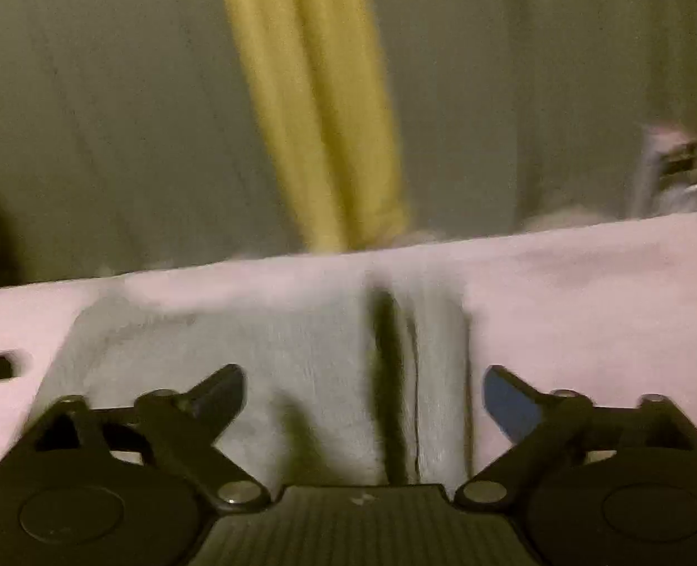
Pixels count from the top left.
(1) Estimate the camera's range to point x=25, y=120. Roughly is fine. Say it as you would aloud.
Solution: eight hundred twenty-five millimetres
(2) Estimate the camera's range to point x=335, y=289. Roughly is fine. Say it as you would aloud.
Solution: three hundred eighty-two millimetres
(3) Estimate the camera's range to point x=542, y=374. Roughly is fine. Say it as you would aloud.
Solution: two hundred sixty-four millimetres
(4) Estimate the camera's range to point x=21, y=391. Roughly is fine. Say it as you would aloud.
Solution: three hundred fifty-two millimetres
